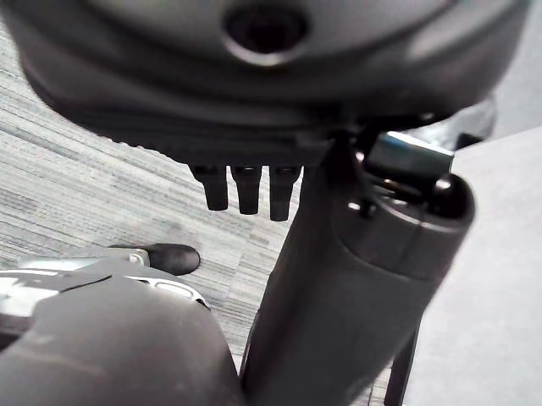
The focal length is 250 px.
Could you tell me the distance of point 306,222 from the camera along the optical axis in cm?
6.0

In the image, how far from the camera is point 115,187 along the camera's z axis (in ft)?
1.81

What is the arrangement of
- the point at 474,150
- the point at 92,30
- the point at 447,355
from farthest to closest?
the point at 474,150 > the point at 447,355 > the point at 92,30

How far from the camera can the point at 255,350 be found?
7.4 centimetres

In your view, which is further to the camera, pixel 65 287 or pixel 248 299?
pixel 248 299

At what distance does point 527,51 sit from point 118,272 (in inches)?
31.86

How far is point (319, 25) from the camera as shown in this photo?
0.04 meters

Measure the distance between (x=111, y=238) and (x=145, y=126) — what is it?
23.34 inches

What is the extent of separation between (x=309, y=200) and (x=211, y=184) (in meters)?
0.11

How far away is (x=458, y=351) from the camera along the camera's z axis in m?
0.61

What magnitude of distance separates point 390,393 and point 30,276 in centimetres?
92.7

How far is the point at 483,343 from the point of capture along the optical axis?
1.885 ft

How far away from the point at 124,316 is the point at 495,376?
765mm

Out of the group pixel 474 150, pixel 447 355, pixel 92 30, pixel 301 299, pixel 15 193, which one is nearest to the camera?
pixel 92 30

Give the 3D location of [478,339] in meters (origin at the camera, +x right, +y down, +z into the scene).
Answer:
(0.476, 0.295, 0.587)

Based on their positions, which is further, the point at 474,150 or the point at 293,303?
the point at 474,150

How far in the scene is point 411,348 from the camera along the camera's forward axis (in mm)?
740

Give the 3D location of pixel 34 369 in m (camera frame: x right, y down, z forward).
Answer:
(-0.043, 0.028, 0.045)

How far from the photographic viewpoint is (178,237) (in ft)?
1.93

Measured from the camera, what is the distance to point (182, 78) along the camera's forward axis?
0.04 m

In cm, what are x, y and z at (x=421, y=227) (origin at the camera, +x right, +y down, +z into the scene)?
(2.4, 0.2, 4.1)

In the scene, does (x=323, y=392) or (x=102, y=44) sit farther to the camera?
(x=323, y=392)

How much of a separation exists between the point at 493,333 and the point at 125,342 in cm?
77.1
